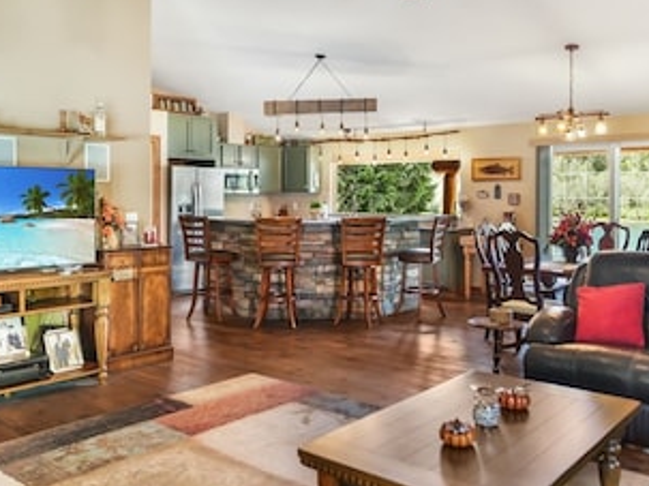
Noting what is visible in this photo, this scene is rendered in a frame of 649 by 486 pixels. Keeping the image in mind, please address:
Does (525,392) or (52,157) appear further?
(52,157)

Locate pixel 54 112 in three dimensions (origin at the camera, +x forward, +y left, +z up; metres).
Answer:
(4.58, 1.94, 0.94)

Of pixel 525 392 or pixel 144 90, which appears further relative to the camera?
pixel 144 90

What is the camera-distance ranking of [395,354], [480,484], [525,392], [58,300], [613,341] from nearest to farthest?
[480,484] < [525,392] < [613,341] < [58,300] < [395,354]

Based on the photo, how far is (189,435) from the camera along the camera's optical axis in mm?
3553

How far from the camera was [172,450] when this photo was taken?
3.34 m

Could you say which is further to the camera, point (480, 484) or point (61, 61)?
point (61, 61)

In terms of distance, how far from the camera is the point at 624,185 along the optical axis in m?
8.06

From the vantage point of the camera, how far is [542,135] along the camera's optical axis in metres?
8.36

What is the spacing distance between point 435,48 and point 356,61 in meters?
1.00

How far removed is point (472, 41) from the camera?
249 inches

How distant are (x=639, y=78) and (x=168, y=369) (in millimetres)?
5451

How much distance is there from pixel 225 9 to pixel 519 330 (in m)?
4.03

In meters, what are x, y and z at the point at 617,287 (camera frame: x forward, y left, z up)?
(3.93, -1.75, -0.27)

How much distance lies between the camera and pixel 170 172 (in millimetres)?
8441

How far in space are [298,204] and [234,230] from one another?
3683 millimetres

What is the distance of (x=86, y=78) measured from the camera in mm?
4710

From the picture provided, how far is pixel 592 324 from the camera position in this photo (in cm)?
387

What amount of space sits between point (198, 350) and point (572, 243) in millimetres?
3257

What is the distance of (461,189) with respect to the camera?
924 centimetres

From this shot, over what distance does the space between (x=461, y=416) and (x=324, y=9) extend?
4.42 metres

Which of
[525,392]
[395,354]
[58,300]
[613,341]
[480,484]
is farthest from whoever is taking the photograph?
[395,354]

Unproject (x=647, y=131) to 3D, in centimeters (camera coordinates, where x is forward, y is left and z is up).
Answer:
(763, -378, 131)
